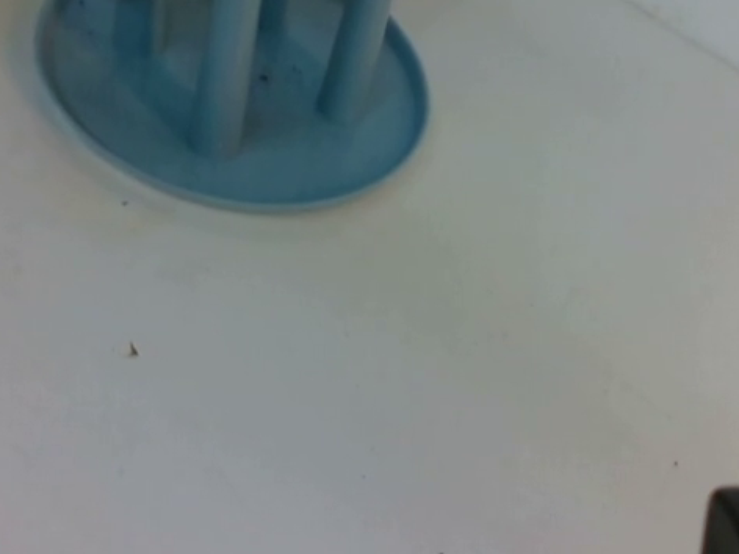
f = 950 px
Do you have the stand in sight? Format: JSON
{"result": true}
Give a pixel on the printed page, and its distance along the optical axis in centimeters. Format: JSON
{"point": null, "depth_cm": null}
